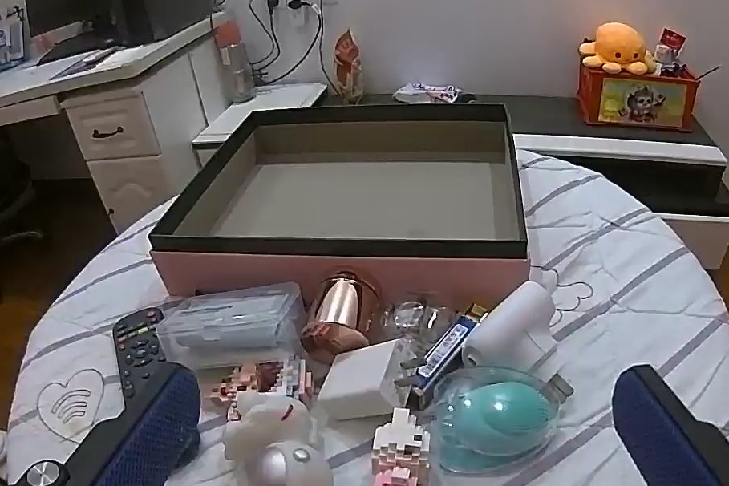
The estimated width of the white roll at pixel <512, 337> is 0.05 meters.
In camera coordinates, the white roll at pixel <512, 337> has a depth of 0.27 meters.
